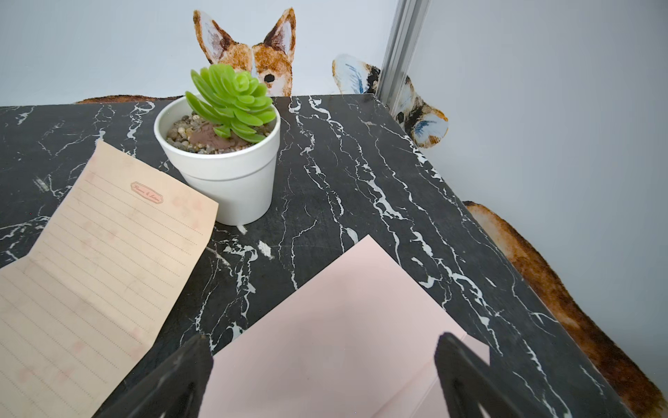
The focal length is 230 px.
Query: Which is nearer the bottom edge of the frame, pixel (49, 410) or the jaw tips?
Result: Pixel (49, 410) is nearer the bottom of the frame than the jaw tips.
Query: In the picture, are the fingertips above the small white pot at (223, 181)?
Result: No.
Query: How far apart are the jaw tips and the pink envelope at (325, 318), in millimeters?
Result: Approximately 91mm.
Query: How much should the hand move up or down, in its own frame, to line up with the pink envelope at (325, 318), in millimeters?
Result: It's 63mm down in the gripper's frame.
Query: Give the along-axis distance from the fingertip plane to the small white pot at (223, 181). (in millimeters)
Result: Approx. 99mm.
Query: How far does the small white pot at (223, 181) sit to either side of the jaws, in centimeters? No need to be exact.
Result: From here, 7cm left.
